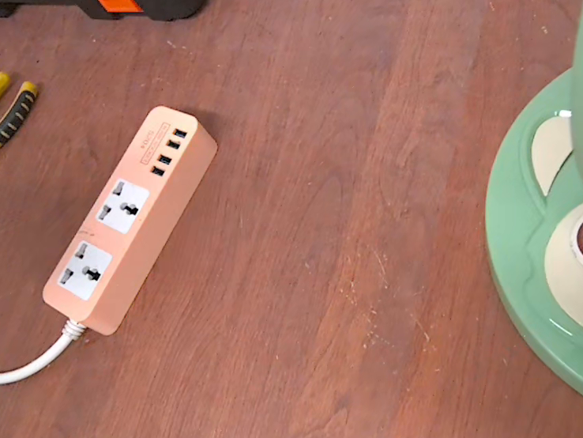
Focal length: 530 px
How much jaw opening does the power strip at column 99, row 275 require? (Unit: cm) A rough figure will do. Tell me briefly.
Somewhere near 6 centimeters.

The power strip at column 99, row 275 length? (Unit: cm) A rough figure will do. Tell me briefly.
16 centimeters or so.

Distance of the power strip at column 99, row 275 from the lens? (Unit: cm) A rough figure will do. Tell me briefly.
Estimated at 37 centimeters.

